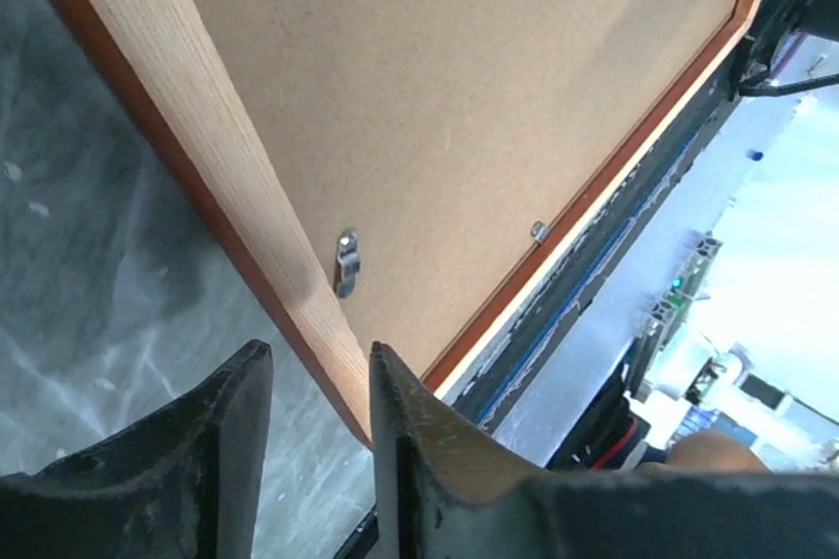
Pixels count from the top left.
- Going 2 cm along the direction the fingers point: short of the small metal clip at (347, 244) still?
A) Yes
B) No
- A
